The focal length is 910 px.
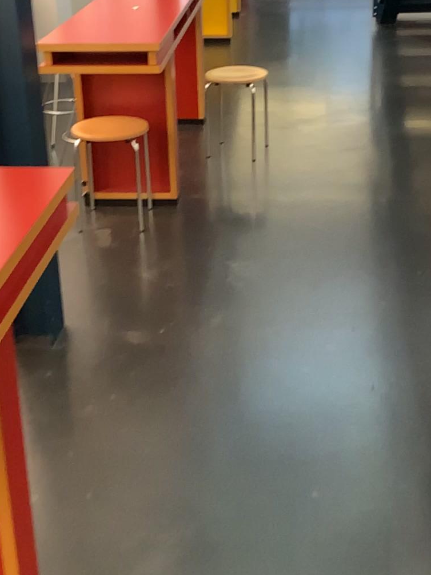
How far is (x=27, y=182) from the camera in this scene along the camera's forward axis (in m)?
2.08

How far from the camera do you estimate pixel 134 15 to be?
399 centimetres

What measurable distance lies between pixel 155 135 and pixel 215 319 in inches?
50.0

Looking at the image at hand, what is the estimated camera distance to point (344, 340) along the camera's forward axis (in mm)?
3176

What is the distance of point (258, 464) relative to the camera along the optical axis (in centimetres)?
259

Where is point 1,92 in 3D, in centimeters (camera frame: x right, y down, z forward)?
(-68, -62, 285)

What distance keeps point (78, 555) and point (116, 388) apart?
74 centimetres

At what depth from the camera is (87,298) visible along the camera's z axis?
3.53 m

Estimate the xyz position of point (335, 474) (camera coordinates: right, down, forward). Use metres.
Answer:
(0.33, 0.50, 2.55)

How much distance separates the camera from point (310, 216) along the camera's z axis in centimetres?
418

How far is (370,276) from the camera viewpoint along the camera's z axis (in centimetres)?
361

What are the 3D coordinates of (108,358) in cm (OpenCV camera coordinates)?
(-36, 24, 314)

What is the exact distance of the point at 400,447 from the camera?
8.65 ft

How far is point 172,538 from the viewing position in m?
2.35
